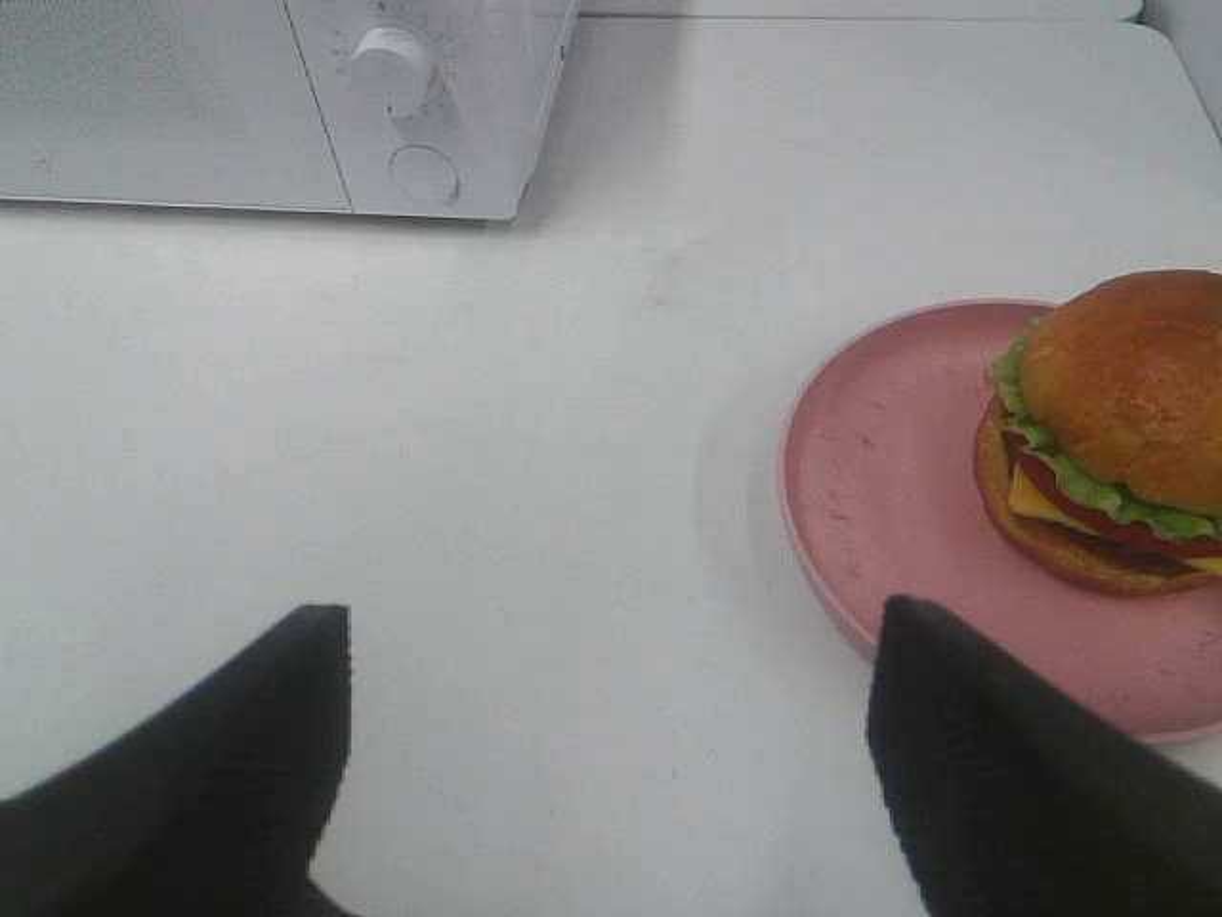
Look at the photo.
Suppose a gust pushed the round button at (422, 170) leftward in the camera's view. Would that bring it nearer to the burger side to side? No.
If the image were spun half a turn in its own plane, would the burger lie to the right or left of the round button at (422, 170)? Left.
